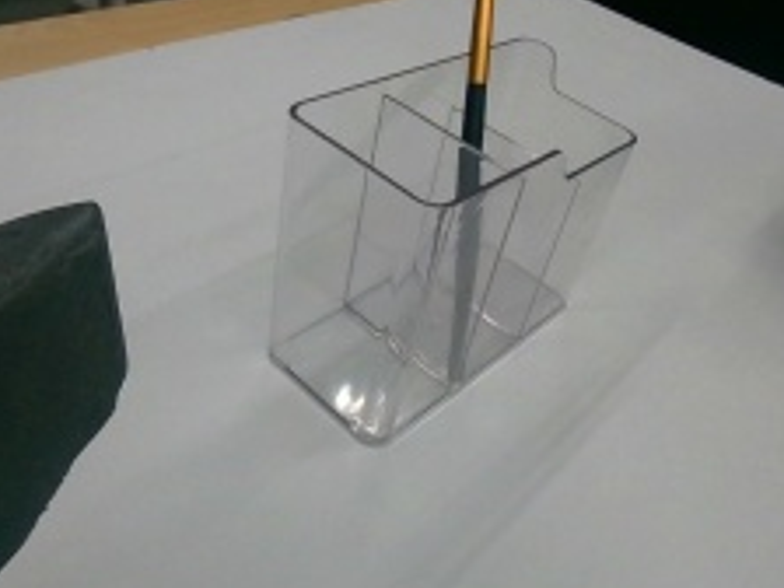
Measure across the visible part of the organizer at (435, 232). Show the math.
Physical size ≈ 14.7 cm
Opposite edges: (271, 329), (571, 99)
Size in pixels = sqrt((571 - 271)^2 + (329 - 99)^2) = 378 px
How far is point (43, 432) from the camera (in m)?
0.076
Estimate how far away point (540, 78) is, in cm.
30.6
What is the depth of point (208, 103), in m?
0.418
